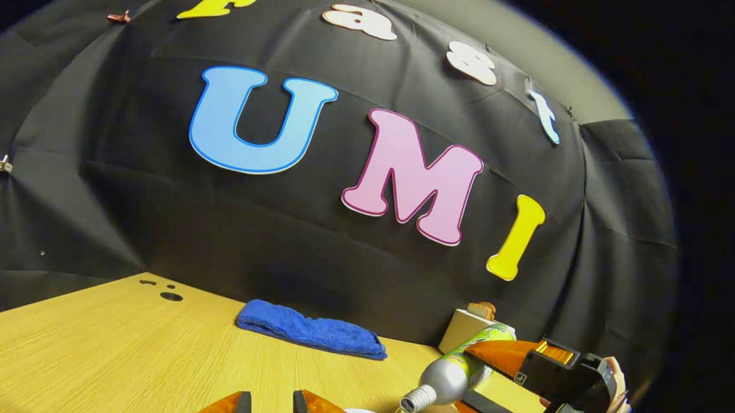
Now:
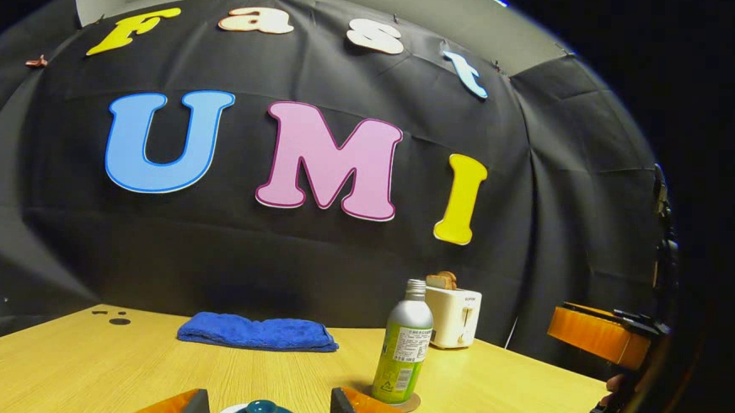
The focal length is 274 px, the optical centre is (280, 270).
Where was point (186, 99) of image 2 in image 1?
[288, 84]
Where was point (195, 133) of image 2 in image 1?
[292, 120]
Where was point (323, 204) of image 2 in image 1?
[401, 218]
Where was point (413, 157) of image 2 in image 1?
[487, 190]
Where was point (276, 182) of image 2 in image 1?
[364, 188]
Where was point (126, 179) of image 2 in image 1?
[210, 152]
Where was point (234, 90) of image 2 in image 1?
[337, 86]
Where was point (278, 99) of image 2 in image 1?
[379, 106]
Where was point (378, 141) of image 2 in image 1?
[462, 168]
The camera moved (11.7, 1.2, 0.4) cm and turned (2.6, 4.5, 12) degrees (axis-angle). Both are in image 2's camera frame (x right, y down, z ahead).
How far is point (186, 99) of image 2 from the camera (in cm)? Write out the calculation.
Match in image 1: (288, 84)
Lens distortion: too large to triangulate
Depth by eye ~ 56.7 cm
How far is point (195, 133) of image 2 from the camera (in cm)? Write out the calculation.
Match in image 1: (292, 120)
Lens distortion: too large to triangulate
Depth by eye ~ 59.4 cm
